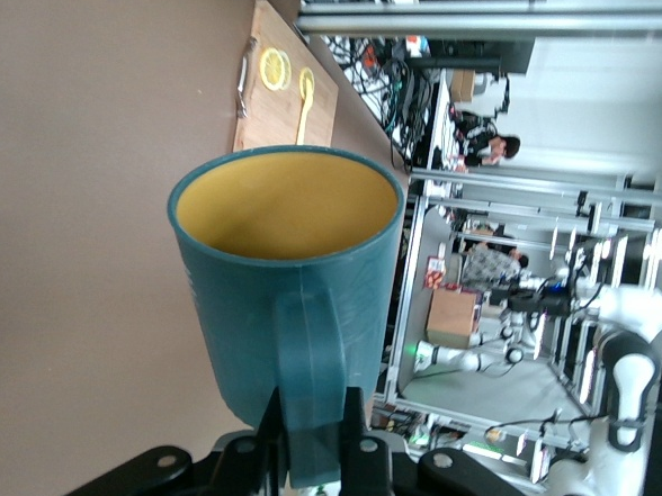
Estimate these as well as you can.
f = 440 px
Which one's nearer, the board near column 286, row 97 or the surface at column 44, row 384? surface at column 44, row 384
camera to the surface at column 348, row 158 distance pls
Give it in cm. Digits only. 17.4
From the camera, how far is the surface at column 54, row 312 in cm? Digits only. 41.1
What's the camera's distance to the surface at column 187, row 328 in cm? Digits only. 60.0
